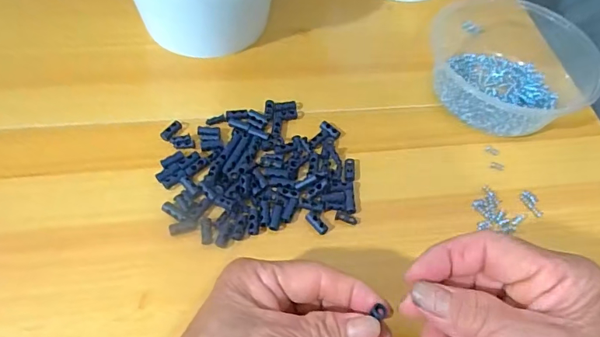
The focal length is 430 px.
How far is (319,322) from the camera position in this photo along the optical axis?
22.1 cm

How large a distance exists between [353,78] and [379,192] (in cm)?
12.3

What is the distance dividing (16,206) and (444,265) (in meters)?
0.276

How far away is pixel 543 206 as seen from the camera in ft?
1.115

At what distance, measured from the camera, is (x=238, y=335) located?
0.206m

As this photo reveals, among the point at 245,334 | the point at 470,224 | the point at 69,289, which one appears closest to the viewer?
the point at 245,334

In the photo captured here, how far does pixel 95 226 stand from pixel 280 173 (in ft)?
0.441

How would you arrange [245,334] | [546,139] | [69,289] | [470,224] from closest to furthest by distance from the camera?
[245,334] < [69,289] < [470,224] < [546,139]

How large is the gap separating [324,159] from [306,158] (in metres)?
0.014

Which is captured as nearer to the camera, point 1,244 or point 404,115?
point 1,244

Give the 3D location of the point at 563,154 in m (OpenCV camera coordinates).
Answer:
(0.224, -0.012, 0.369)

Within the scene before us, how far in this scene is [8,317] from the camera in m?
0.259

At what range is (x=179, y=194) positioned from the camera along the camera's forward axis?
0.319 metres

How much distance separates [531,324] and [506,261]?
0.098ft

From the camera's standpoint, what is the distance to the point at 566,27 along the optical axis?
0.381m

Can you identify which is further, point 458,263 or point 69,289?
point 69,289

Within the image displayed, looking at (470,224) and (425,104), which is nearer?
(470,224)

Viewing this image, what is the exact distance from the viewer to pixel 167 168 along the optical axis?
328mm

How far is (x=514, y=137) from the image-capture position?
0.368 m

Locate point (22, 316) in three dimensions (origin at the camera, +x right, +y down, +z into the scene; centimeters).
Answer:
(-16.7, 8.9, 26.0)

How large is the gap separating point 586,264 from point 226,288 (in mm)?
170

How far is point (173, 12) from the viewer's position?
0.374 m

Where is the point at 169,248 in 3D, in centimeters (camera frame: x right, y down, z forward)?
(-8.9, 5.5, 29.6)
